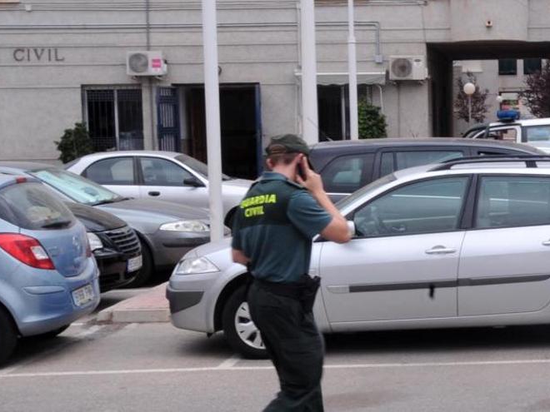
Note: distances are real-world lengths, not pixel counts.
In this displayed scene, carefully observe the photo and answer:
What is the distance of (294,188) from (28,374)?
153 inches

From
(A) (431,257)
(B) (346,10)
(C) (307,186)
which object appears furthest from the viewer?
(B) (346,10)

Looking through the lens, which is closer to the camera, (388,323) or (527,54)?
(388,323)

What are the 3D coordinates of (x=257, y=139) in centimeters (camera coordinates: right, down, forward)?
(-38, -148, 2372)

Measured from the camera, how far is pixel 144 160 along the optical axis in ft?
51.2

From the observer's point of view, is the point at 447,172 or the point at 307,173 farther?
the point at 447,172

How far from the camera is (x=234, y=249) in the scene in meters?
5.69

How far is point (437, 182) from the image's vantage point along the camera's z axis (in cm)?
860

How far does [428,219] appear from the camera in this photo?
8.51m

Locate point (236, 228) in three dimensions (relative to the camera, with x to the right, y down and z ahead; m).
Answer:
(-0.21, 0.12, 5.70)

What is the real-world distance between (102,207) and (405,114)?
1193 cm

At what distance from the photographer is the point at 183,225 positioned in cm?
1267

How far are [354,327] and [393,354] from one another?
471 millimetres

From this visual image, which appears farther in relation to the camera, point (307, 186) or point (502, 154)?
point (502, 154)

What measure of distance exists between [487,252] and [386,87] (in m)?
15.6

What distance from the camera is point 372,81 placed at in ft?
76.8

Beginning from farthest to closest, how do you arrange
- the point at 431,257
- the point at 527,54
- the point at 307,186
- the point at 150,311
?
the point at 527,54 → the point at 150,311 → the point at 431,257 → the point at 307,186

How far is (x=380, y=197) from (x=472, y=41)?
15.4 meters

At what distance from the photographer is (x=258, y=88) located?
77.3 ft

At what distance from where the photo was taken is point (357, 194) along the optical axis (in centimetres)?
889

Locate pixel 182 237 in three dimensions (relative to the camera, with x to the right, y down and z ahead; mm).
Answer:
(-1091, 372, 12559)

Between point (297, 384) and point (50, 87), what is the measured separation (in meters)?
19.3

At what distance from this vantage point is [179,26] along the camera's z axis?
23.6 meters
